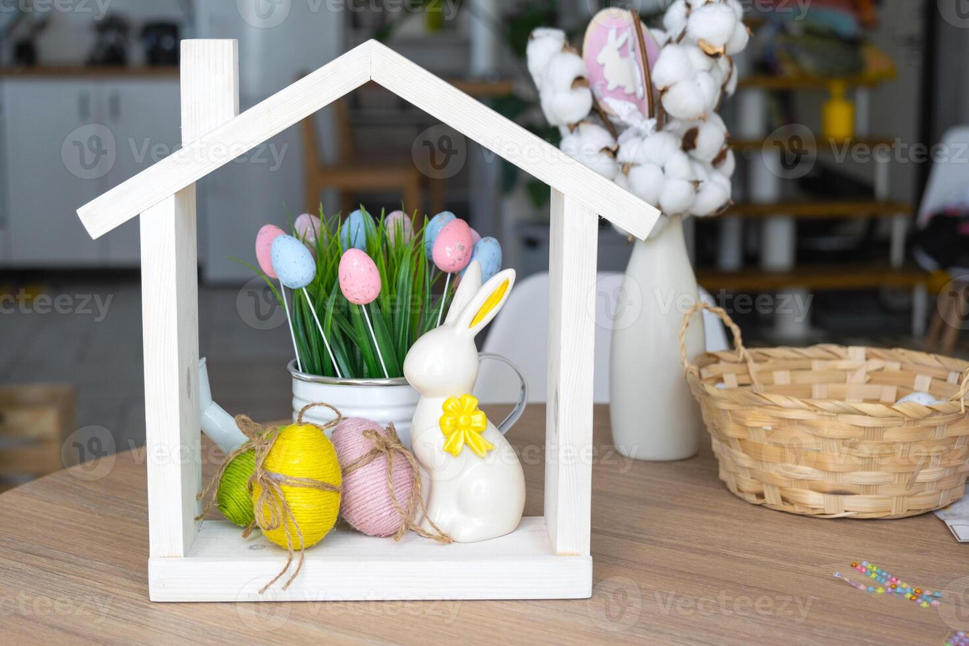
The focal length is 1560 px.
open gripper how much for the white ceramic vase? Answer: 6 centimeters
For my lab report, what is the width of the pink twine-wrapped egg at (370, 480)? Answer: 4 centimeters
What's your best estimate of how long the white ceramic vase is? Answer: 16 centimeters
